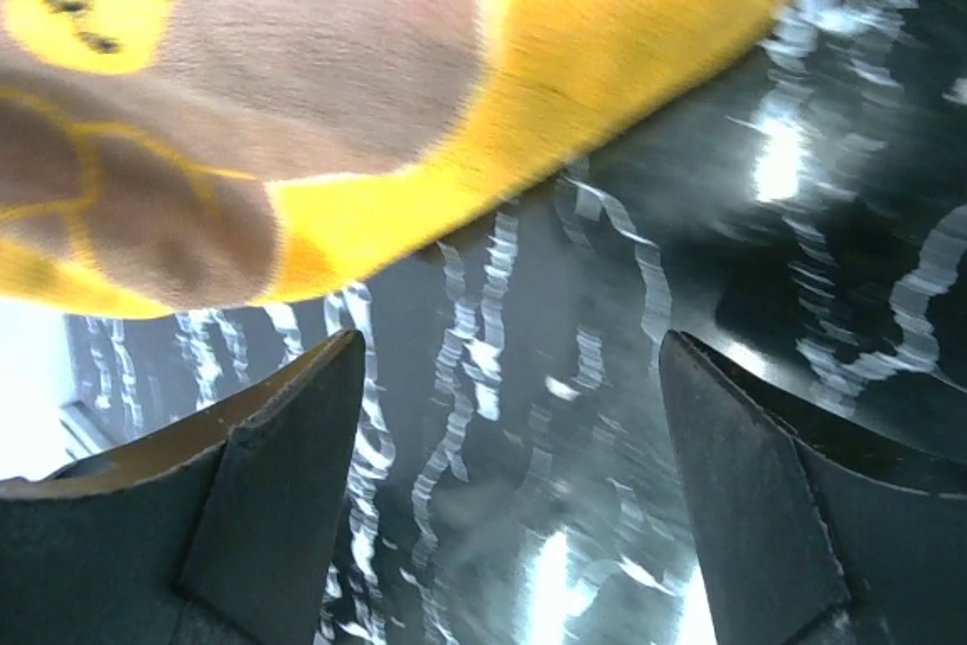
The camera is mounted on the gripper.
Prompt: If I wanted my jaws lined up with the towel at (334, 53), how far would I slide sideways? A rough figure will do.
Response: left: 4cm

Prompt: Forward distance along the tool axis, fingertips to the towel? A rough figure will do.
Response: 5cm

